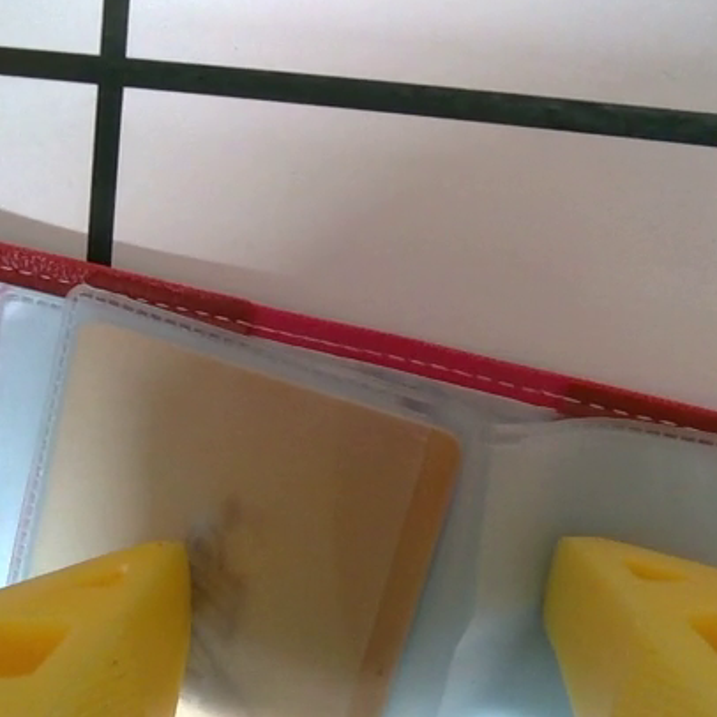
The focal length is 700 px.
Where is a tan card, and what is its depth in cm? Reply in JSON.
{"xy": [308, 497], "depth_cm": 9.0}
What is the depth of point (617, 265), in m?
0.089
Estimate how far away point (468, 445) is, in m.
0.089
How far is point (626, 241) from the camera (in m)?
0.089
